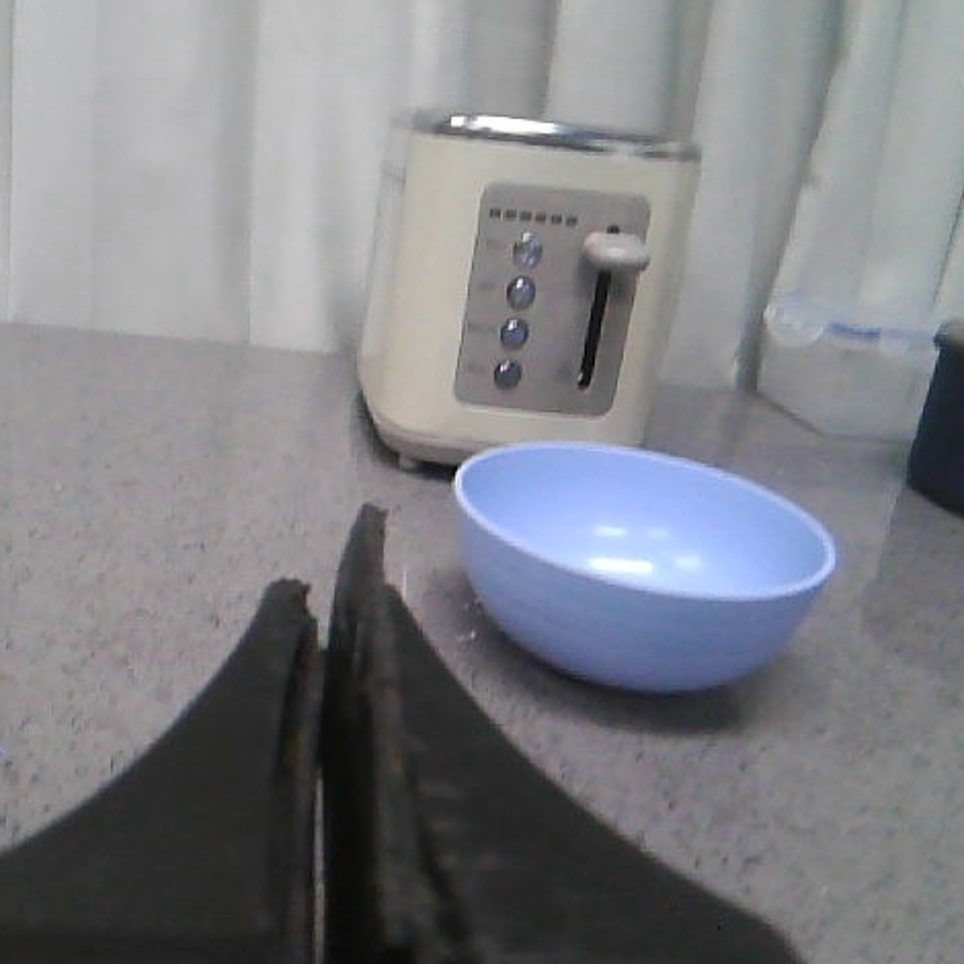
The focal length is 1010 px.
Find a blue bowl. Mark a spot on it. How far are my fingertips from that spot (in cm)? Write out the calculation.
Where the fingertips would meet: pixel (337, 717), depth ≈ 11.6 cm
Blue bowl: pixel (739, 563), depth ≈ 39.0 cm
Ahead = object depth − fingertip depth = 39.0 − 11.6 = 27.4 cm
Right of the fingertips ≈ 15.3 cm
Down from the fingertips ≈ 1.8 cm
Straight-line distance = √(ahead² + right² + down²) = √(27.4² + 15.3² + 1.8²) = 31.4 cm
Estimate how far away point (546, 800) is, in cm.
7.2
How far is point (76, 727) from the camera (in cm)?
30.4
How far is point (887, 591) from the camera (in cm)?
45.6
